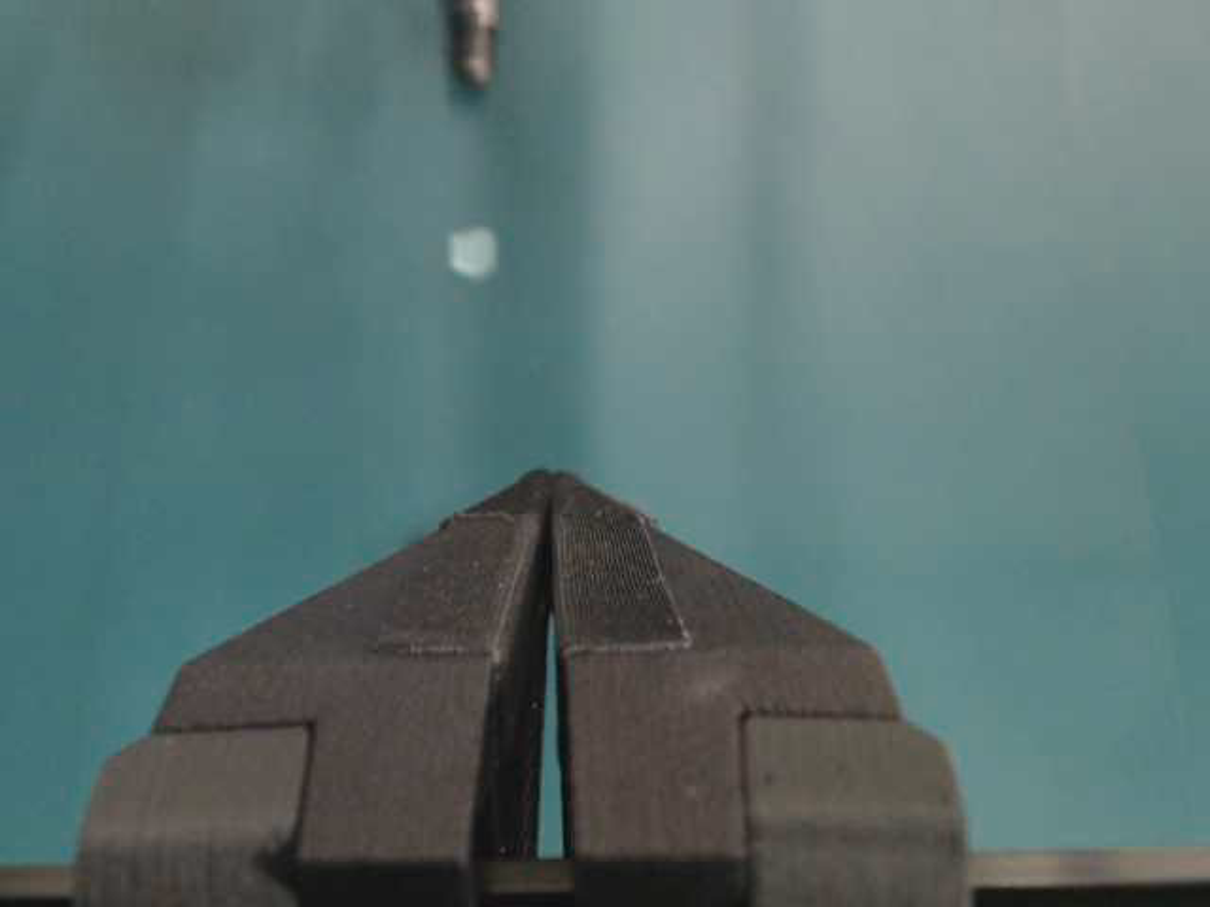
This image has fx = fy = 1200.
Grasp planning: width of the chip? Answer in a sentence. Side to side, the width of the chip is about 1.4cm.
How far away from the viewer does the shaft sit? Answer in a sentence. From the lens, the shaft is about 34.7cm away.
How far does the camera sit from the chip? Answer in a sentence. From where the picture was taken, the chip is about 32.4cm away.
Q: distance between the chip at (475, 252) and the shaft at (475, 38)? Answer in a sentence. The distance of the chip from the shaft is about 6.9cm.
